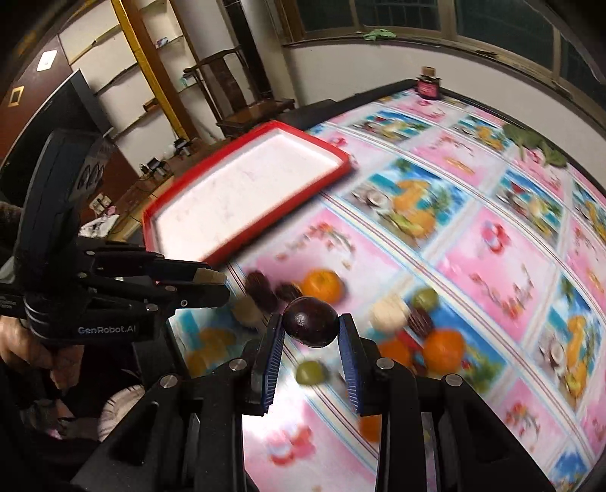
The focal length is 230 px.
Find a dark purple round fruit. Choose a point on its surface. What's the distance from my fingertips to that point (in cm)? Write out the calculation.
Where the fingertips would meet: pixel (310, 324), depth ≈ 12.9 cm
Dark purple round fruit: pixel (310, 320), depth ≈ 11.0 cm
Ahead = object depth - fingertip depth = 11.0 - 12.9 = -1.9 cm
Right of the fingertips ≈ 0.0 cm
Down from the fingertips ≈ -0.7 cm
Straight-line distance = √(ahead² + right² + down²) = √((-1.9)² + 0.0² + (-0.7)²) = 2.0 cm
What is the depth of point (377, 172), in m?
0.304
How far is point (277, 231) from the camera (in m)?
0.280
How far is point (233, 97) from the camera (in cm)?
131.7
